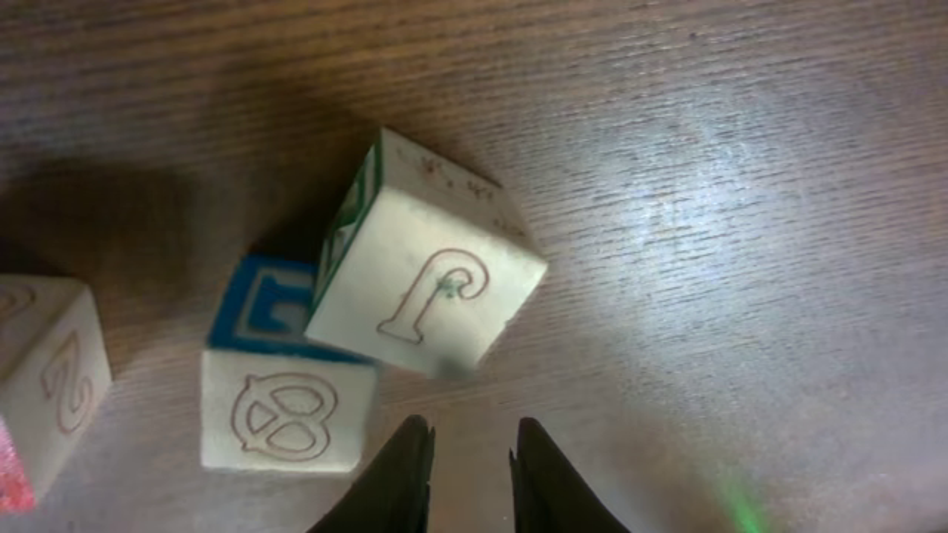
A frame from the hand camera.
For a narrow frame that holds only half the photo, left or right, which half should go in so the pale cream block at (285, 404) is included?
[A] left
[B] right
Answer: [A] left
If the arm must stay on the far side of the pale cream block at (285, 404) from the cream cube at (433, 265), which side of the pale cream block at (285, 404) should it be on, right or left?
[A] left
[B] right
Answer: [A] left
